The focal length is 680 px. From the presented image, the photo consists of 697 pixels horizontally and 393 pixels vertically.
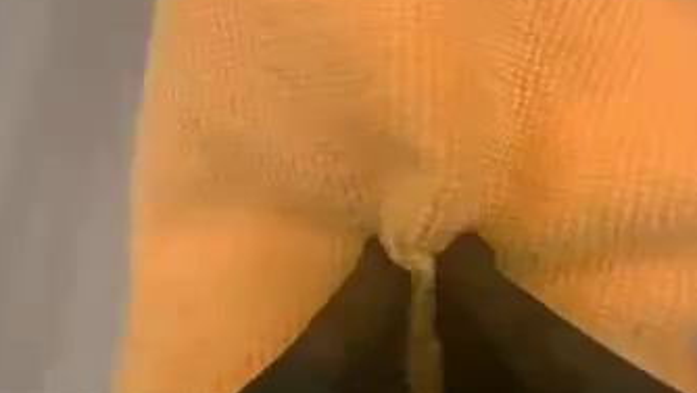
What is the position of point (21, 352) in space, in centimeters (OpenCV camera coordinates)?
(-7.5, 3.6, 15.8)

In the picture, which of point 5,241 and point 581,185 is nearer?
point 581,185

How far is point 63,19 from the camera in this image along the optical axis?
0.191 meters

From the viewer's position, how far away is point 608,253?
0.114 m

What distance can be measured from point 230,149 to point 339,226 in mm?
22

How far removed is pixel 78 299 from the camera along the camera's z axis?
6.40 inches

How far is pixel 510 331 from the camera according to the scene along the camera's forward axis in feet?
0.241

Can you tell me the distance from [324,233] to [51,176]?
0.311 ft

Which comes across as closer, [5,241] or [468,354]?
[468,354]

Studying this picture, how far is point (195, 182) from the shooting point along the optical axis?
11.6 centimetres

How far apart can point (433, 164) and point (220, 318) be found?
4.3 cm

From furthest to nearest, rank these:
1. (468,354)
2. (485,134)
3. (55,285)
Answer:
(55,285)
(485,134)
(468,354)

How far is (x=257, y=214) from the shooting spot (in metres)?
0.115

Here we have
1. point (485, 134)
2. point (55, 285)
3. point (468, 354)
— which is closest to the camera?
point (468, 354)

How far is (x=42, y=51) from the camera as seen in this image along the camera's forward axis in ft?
0.614

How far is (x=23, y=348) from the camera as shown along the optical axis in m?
0.158

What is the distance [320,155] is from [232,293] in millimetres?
27

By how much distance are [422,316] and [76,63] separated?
13.6 centimetres

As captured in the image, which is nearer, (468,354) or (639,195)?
(468,354)

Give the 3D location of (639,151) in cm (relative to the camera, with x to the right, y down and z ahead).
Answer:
(4.7, -0.7, 10.9)

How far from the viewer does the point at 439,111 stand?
0.105 metres

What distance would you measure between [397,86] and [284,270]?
0.035 metres

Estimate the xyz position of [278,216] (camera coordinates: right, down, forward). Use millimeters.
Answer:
(-12, 3, 114)
